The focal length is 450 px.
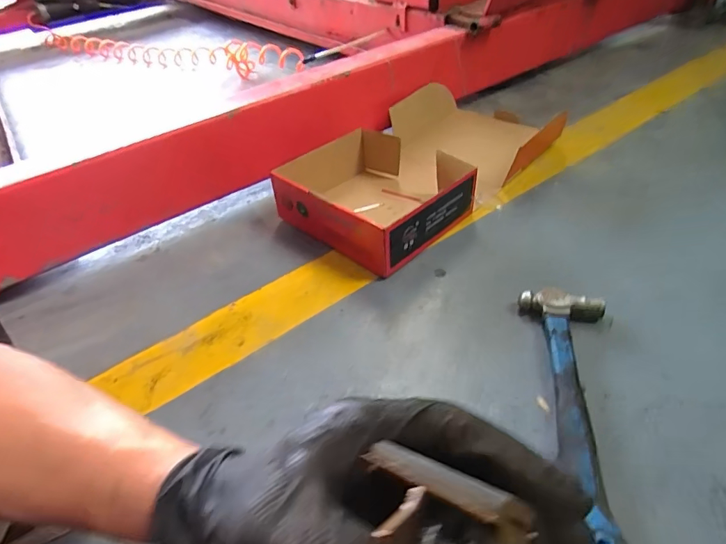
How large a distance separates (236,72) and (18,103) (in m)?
1.089

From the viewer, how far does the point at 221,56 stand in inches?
55.86

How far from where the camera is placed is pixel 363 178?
0.901 metres

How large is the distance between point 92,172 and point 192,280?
22.4 centimetres

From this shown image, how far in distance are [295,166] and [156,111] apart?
3.978 ft

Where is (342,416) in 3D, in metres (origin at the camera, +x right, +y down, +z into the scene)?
(-0.009, 0.063, 0.198)

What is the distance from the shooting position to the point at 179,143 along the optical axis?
2.334 ft

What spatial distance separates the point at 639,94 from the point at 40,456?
1270mm

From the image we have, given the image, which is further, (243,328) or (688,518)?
(243,328)

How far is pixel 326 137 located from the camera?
2.697ft

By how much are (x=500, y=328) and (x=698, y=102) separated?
787 mm

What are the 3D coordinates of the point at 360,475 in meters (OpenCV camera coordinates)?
(-0.001, 0.080, 0.176)

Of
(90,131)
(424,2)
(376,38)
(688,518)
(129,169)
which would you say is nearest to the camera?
(688,518)

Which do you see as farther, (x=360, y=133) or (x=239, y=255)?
(x=360, y=133)

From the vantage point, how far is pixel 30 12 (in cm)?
177.6

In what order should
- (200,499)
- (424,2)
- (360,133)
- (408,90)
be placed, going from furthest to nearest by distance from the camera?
1. (424,2)
2. (408,90)
3. (360,133)
4. (200,499)

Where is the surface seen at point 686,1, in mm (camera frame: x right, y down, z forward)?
(1073, -898, 1513)

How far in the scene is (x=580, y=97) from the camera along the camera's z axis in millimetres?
1138

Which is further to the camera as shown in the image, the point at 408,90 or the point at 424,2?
the point at 424,2

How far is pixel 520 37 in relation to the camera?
3.546 ft

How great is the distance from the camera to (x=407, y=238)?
669 mm

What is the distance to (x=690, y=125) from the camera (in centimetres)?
90.7

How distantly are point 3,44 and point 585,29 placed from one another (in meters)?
2.384
